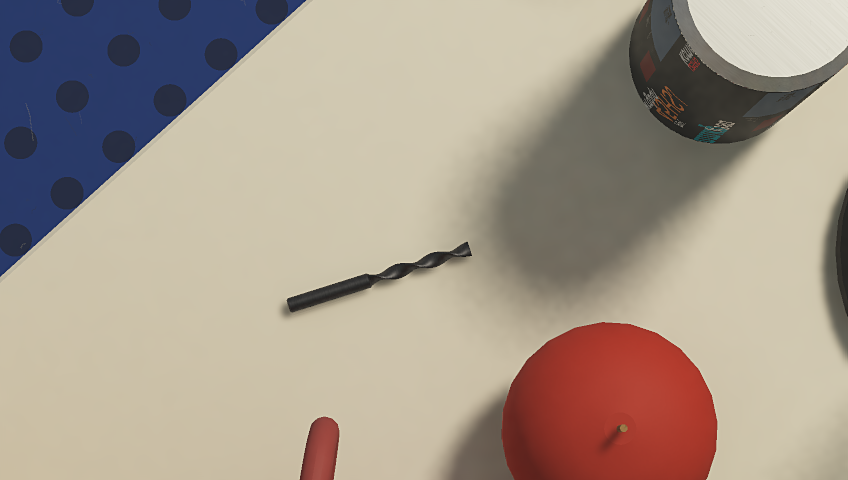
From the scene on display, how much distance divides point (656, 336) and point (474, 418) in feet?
0.268

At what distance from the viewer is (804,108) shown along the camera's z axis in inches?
31.32

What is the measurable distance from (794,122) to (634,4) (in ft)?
0.243

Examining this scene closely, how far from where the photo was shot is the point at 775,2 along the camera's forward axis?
67.5 centimetres

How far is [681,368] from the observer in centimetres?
72.9

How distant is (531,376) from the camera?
732mm

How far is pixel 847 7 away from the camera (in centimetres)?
67.5

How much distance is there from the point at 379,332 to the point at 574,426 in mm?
100

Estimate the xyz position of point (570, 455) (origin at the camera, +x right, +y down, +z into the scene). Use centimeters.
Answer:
(4.9, 7.2, 71.5)

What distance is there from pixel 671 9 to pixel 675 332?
15.0 centimetres

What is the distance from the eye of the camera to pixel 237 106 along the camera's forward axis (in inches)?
31.13

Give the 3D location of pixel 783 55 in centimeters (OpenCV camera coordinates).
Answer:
(11.3, -5.8, 67.3)

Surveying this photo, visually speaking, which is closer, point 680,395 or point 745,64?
point 745,64

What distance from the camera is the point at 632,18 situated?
2.616 ft

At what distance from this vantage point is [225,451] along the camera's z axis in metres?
0.778

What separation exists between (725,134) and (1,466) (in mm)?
288

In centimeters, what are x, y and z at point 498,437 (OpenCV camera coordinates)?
(2.7, 7.2, 78.1)

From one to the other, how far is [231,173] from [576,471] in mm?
175

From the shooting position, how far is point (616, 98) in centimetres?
79.4

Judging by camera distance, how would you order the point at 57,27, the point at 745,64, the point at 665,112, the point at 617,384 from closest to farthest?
the point at 745,64
the point at 617,384
the point at 665,112
the point at 57,27

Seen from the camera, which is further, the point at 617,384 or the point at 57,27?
the point at 57,27

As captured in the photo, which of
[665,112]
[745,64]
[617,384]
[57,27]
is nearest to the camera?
[745,64]
